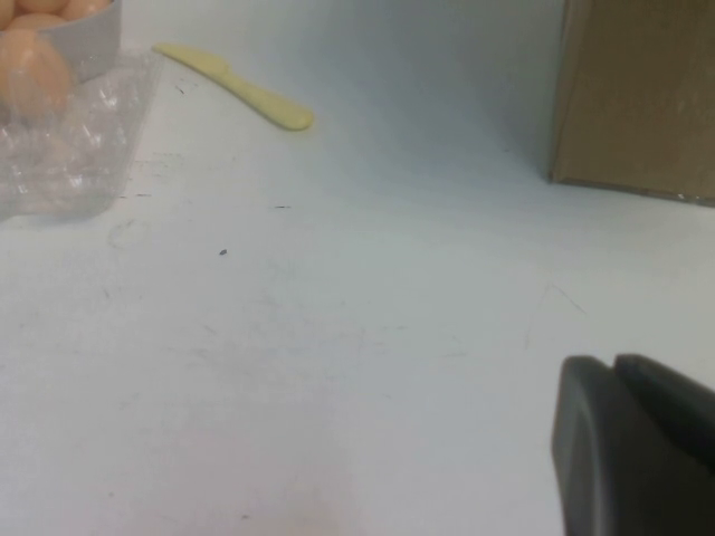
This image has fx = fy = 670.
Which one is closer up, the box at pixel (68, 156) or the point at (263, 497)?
point at (263, 497)
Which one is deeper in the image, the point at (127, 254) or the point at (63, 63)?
point at (63, 63)
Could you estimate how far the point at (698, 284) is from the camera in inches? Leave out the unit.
12.5
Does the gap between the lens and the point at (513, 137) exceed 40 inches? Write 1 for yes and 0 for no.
0
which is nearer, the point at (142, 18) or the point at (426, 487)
point at (426, 487)
